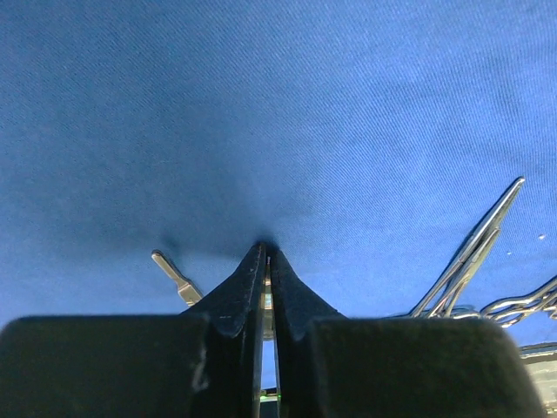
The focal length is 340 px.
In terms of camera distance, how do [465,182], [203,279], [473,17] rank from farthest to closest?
[203,279] > [465,182] > [473,17]

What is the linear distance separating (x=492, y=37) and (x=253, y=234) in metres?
0.096

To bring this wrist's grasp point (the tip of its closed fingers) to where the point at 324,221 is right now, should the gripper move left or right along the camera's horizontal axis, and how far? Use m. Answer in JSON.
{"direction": "right", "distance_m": 0.022}

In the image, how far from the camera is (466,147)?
0.111 metres

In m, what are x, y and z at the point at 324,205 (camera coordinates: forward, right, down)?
(0.126, 0.019, -0.002)

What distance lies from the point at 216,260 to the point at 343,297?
0.260 ft

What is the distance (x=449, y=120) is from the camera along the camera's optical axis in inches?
4.04

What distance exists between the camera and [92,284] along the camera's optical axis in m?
0.153

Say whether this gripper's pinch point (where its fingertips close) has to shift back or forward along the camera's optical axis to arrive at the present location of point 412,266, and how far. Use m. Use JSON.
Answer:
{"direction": "forward", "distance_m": 0.019}

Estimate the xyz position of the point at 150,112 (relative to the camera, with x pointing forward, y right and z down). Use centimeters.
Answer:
(9.0, -3.2, -2.6)

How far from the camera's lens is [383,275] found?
0.172 m

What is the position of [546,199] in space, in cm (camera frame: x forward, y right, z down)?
(13.7, 11.1, -0.5)

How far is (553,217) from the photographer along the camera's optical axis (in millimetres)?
147

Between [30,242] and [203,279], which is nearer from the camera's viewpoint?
[30,242]

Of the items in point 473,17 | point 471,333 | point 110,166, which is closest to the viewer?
point 471,333

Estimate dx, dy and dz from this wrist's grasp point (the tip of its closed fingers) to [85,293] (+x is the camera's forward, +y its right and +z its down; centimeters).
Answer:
(0.9, -8.6, 2.0)

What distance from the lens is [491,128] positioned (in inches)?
4.16

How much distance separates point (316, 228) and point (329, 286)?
0.052 metres

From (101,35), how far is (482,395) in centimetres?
9.1

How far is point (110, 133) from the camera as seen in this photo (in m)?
0.094

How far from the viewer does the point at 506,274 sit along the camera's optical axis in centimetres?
18.7

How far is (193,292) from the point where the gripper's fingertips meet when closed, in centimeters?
4.2

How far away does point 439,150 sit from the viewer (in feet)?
0.362

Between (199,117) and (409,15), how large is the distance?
0.188ft

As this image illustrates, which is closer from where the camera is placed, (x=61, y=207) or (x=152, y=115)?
(x=152, y=115)

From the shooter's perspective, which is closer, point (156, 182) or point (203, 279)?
point (156, 182)

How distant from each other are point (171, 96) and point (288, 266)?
64 millimetres
